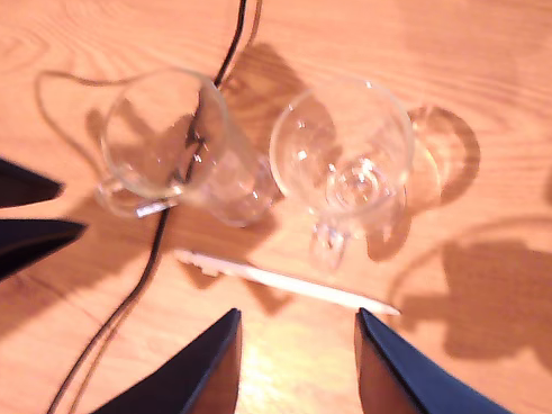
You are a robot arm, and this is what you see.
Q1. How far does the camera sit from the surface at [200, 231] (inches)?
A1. It's roughly 13.7 inches from the lens.

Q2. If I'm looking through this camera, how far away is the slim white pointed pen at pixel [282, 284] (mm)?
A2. Its depth is about 326 millimetres.

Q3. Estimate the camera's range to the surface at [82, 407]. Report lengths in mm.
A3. About 345 millimetres from the camera.

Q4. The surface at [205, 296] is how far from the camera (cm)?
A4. 33.9 centimetres from the camera.

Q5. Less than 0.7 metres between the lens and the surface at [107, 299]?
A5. yes

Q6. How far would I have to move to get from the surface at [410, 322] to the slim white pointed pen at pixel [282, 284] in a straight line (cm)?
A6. About 8.2 centimetres, straight-line.

